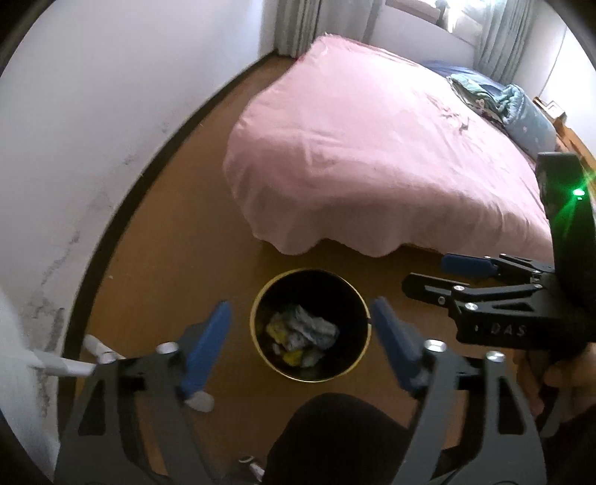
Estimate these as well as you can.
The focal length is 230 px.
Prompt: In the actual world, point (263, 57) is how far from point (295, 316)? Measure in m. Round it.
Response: About 2.29 m, straight-line.

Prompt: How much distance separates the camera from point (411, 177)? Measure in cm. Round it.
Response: Somewhere near 42 cm.

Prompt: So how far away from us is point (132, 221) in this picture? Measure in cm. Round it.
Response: Roughly 74 cm.

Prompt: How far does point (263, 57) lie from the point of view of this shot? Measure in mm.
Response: Close to 1660 mm.

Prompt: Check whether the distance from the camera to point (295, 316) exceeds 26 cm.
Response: Yes

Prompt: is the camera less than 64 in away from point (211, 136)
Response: Yes

